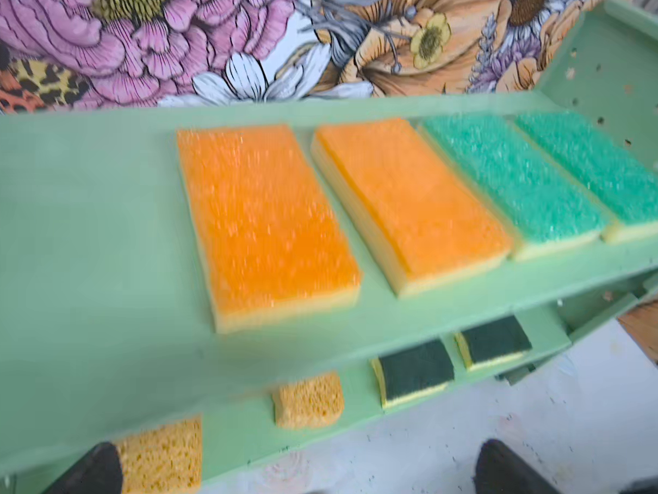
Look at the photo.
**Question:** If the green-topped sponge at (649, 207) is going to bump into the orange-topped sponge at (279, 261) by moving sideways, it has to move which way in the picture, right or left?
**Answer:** Left

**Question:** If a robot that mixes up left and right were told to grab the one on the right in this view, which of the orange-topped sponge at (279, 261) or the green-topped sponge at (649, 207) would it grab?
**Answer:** The orange-topped sponge

